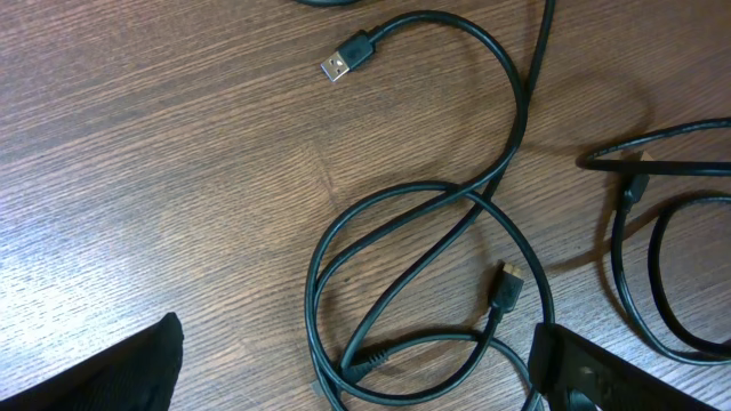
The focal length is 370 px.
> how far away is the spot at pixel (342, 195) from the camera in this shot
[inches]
It's roughly 8.5in from the lens.
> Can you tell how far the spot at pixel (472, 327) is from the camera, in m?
About 0.221m from the camera.
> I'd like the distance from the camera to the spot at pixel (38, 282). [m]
0.196m, roughly.
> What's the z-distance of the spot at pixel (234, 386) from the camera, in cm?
About 20.4cm.
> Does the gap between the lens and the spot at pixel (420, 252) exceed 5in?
Yes.
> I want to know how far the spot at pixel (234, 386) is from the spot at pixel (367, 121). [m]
Straight line: 0.168m.
